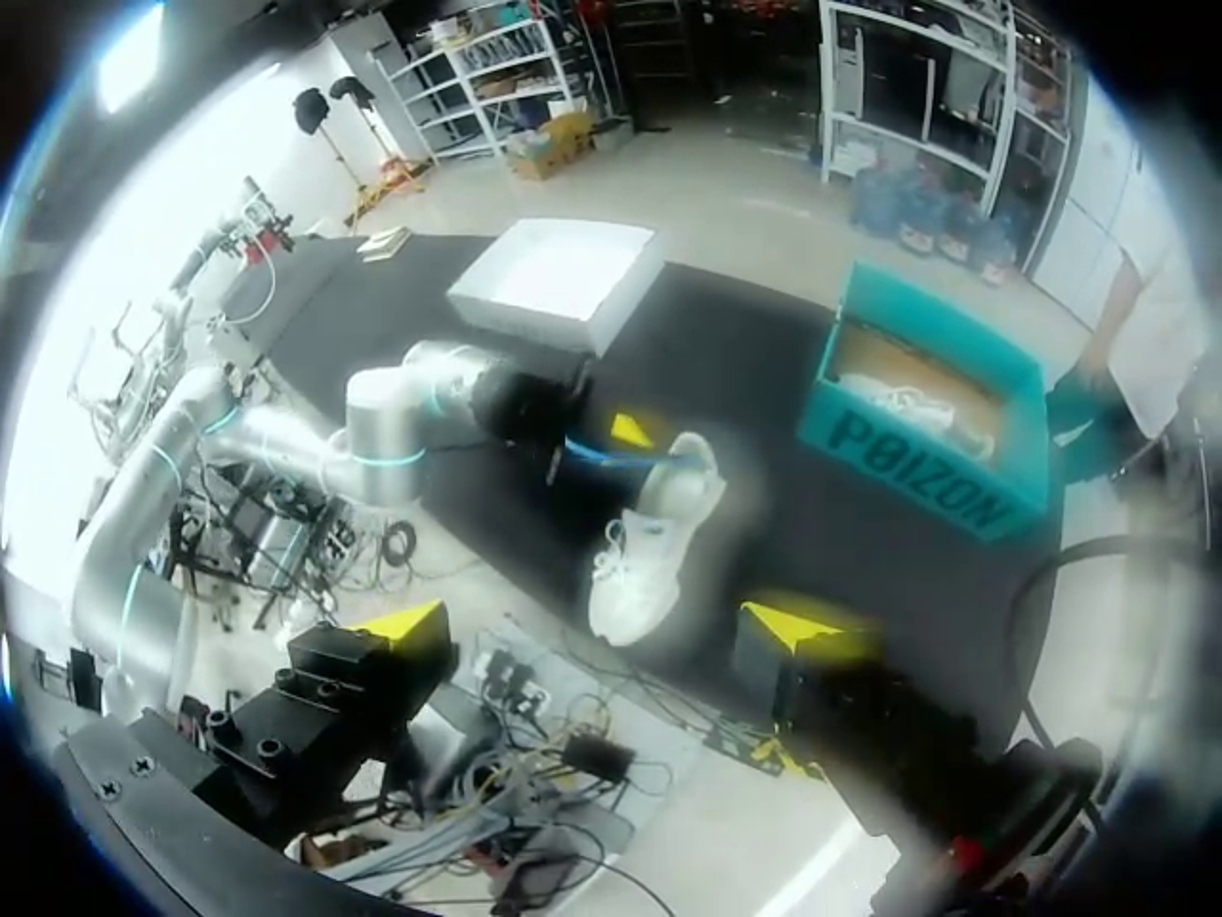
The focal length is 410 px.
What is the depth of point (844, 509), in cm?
51.1
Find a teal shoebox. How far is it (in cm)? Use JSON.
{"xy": [898, 335], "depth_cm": 56.4}
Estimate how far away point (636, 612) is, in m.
0.48
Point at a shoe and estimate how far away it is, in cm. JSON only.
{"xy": [634, 593], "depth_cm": 47.2}
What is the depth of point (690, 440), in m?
0.49
